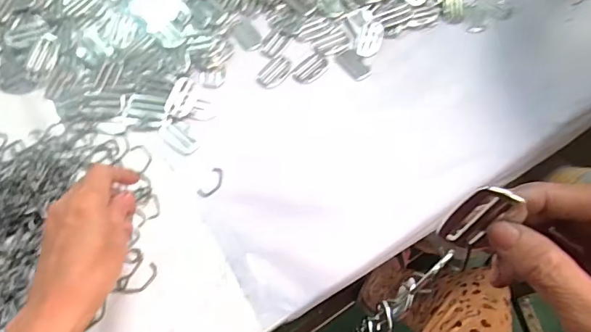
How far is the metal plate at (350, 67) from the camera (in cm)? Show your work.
Edge pixels: (340, 52), (365, 77)
Physical size ≈ 4.2 cm
Size in the image = √((365 - 340)² + (77 - 52)²) = 35 px
Focal length ≈ 450 px
Distance from the camera = focal length × physical size / size in the image = 450 × 4.2 / 35 = 54.0 cm
